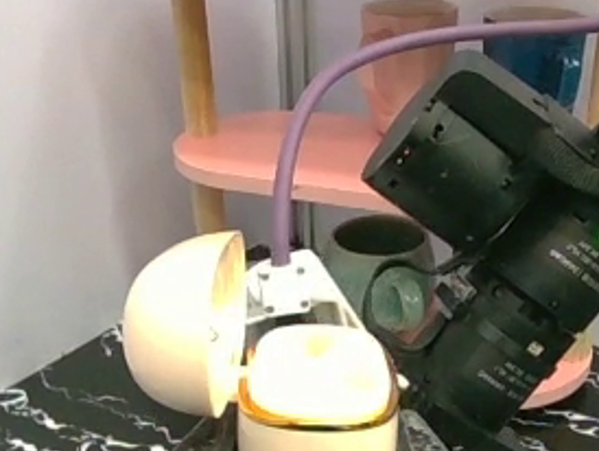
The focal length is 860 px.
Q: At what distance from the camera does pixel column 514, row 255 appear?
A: 14.0 inches
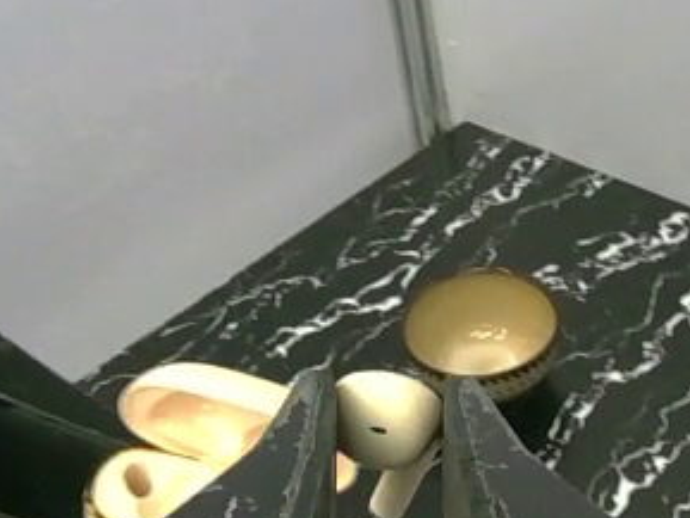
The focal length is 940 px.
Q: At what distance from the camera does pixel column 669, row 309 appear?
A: 27.4 inches
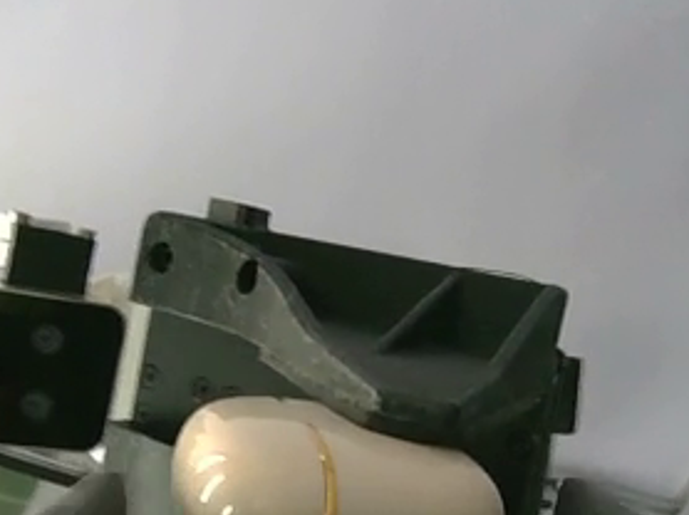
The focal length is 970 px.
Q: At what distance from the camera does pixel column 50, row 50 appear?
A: 27.9 inches
